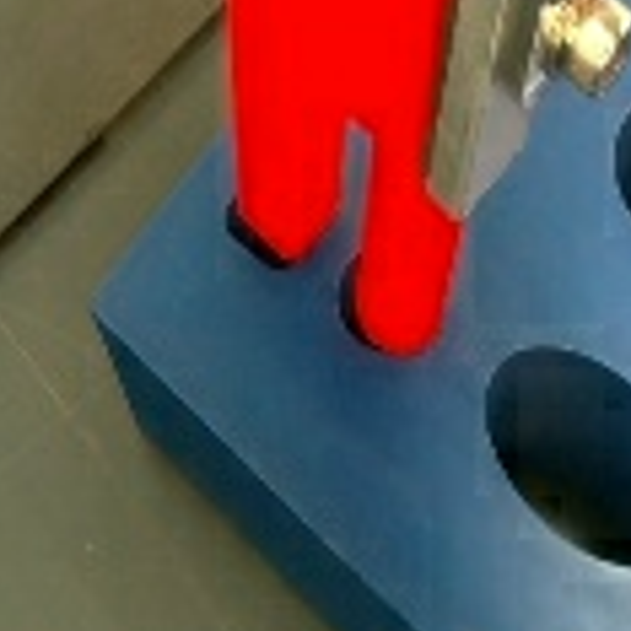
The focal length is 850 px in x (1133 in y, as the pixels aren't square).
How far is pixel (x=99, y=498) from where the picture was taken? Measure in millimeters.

Roughly 239 millimeters.

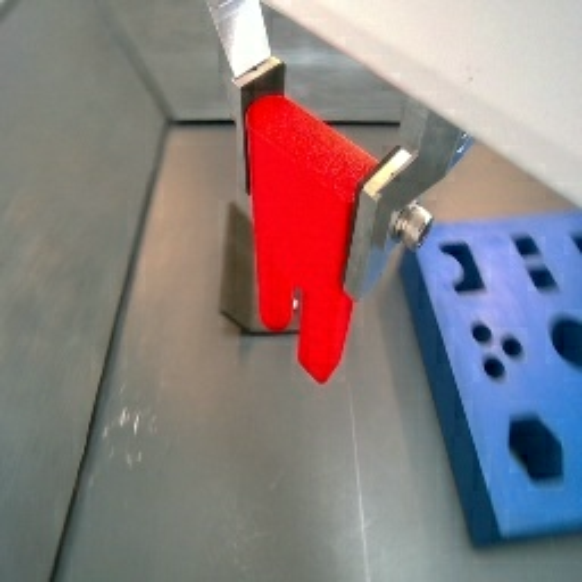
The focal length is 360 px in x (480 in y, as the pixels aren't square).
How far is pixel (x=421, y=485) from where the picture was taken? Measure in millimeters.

Roughly 313 millimeters.

